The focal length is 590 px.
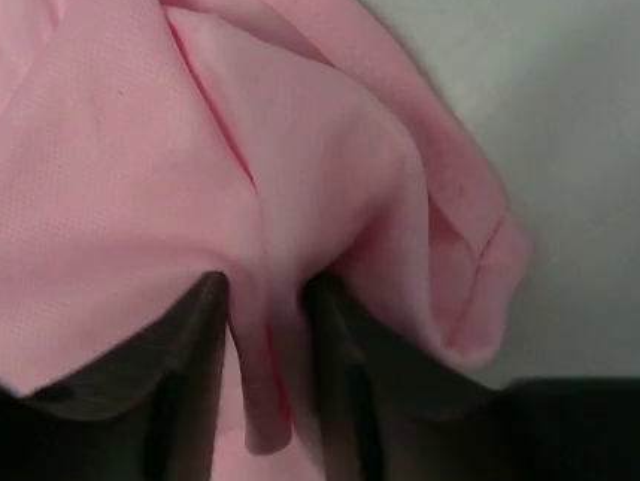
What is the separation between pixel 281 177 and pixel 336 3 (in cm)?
4.4

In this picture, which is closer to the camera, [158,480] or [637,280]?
[158,480]

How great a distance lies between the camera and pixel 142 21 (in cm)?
14.4

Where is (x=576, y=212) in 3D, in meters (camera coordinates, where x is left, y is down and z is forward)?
(-0.055, -0.006, 0.130)

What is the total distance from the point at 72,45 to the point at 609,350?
0.490 feet

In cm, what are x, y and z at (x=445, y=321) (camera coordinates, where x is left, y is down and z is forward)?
(-2.8, 1.8, 13.6)

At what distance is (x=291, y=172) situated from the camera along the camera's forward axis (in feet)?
0.436

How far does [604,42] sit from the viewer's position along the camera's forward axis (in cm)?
12.2

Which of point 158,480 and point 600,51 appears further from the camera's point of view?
point 600,51

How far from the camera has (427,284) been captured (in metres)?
0.133

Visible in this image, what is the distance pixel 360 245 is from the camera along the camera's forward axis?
139 mm

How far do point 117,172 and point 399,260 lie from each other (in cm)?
7.6

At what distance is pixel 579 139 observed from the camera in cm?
12.7

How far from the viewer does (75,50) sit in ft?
0.487

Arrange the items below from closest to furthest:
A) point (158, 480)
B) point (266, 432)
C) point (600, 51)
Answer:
point (158, 480) → point (600, 51) → point (266, 432)

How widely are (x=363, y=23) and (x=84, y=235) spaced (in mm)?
90

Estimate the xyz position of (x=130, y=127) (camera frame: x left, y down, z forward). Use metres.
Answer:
(0.050, -0.029, 0.149)

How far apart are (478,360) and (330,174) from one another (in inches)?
2.05

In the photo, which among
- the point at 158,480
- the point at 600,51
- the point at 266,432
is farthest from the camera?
the point at 266,432

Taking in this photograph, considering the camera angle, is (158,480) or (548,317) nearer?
(158,480)

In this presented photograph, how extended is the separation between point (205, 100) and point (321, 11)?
36mm

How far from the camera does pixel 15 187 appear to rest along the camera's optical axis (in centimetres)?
15.5

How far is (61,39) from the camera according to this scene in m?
0.149
